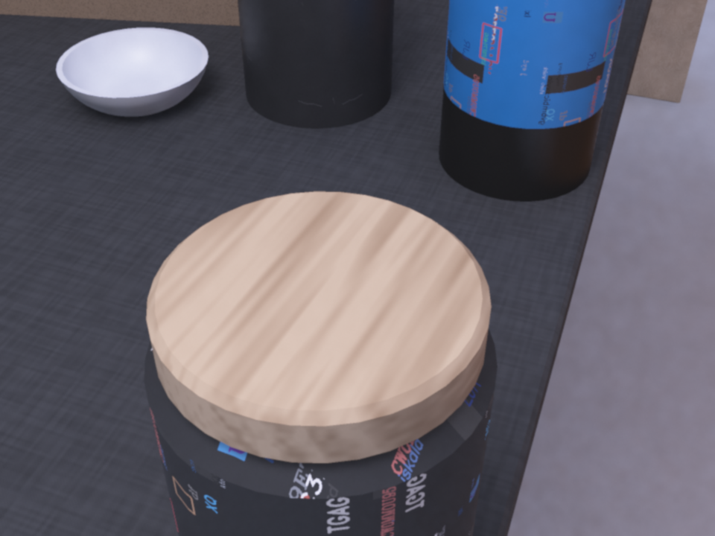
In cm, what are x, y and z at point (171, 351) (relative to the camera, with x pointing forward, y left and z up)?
(17.5, 3.7, -1.7)

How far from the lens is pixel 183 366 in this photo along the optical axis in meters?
0.172

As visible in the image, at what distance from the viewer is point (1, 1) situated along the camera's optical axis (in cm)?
57.1

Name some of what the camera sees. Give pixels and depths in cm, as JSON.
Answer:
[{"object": "bowl", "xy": [133, 70], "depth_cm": 50.7}]

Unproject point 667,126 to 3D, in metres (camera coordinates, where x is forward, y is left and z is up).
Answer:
(1.739, -0.608, 0.277)

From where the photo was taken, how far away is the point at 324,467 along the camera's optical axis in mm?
173

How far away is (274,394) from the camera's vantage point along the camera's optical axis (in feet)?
0.547

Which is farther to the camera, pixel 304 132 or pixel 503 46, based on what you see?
pixel 304 132

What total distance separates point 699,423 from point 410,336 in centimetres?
110.2

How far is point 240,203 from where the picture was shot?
1.373 ft

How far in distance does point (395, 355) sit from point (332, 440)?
21 mm

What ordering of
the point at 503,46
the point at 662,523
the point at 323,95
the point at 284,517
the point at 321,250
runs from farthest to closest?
1. the point at 662,523
2. the point at 323,95
3. the point at 503,46
4. the point at 321,250
5. the point at 284,517

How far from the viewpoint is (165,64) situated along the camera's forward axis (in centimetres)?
50.7

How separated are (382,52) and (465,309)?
303 millimetres

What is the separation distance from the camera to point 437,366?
0.172 m

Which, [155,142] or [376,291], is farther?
[155,142]

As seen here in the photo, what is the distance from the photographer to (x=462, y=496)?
0.652ft
